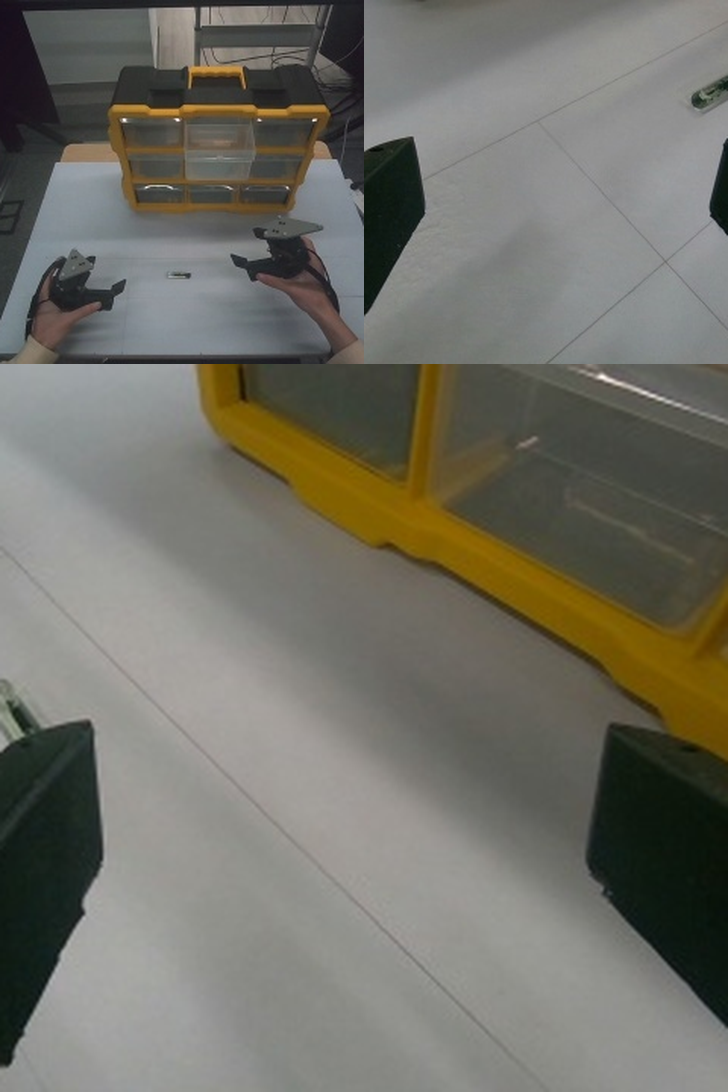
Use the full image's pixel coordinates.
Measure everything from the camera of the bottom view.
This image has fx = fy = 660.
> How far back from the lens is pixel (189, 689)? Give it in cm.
The depth is 23.9 centimeters.
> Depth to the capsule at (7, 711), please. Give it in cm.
I'd say 22.0 centimeters.
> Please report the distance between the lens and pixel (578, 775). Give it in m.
The camera is 0.227 meters from pixel (578, 775).
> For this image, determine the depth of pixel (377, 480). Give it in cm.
Roughly 28.3 centimeters from the viewpoint.
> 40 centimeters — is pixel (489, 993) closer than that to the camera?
yes
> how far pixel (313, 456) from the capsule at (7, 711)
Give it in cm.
That's roughly 17.3 centimeters.
